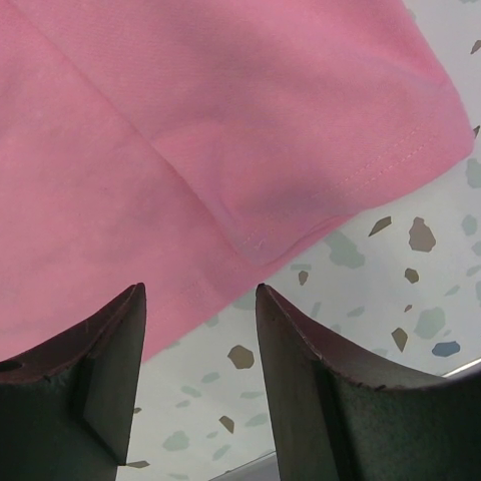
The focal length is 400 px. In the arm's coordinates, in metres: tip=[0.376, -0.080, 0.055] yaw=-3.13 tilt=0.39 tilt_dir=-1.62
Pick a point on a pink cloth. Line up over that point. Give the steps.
Pink cloth: pixel (76, 150)
Spot straight below the gripper: (198, 239)
Error right in the image ≈ -0.053 m
Error up in the image ≈ 0.043 m
Image right, in the arm's axes = (cos(yaw), sin(yaw)) = (cos(-3.13), sin(-3.13)) = (-1.000, -0.012)
Image up, in the arm's axes = (-sin(yaw), cos(yaw)) = (0.012, -1.000)
Move = error right × image right + error up × image up = -0.053 × (-1.000, -0.012) + 0.043 × (0.012, -1.000) = (0.054, -0.042) m
Target = tip + move = (0.376, -0.080) + (0.054, -0.042) = (0.430, -0.122) m
Distance to move = √(0.054² + (-0.042)²) = 0.068 m
Lined up already (within 0.02 m)? 0.068 ≥ 0.02, so no
